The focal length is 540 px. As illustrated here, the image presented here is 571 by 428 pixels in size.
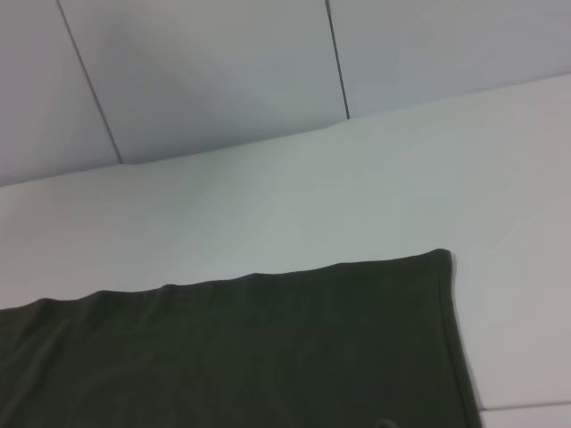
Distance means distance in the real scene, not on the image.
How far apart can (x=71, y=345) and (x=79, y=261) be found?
0.175 m

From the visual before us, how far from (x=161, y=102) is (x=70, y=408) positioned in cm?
56.9

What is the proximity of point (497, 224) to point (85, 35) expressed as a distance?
0.666m

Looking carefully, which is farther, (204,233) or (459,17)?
(459,17)

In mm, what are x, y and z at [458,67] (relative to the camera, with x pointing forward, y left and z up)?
(791, -243, 216)

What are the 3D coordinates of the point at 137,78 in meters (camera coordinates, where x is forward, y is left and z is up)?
(0.848, 0.238, 0.216)

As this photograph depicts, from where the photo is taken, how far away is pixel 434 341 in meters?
0.365

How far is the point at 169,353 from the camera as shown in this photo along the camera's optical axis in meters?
0.422

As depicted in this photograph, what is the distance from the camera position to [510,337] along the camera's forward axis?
355 mm

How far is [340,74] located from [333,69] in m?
0.013

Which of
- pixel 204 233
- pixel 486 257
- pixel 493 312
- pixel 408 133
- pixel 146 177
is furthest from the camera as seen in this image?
pixel 146 177

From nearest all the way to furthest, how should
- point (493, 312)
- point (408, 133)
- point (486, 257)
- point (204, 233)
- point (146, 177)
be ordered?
point (493, 312) → point (486, 257) → point (204, 233) → point (408, 133) → point (146, 177)

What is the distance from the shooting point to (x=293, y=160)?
29.58 inches

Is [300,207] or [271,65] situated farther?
[271,65]

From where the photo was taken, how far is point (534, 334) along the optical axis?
352 mm

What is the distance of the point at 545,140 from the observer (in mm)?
616

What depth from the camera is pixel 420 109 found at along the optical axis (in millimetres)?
813

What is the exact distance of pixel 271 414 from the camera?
34.0cm

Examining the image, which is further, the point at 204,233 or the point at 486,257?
the point at 204,233

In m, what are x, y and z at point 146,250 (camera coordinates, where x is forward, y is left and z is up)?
(0.605, 0.161, -0.038)

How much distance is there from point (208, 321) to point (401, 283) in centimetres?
16.1

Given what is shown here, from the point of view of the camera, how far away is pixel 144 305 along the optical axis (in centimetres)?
49.4

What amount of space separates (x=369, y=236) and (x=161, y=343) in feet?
0.695
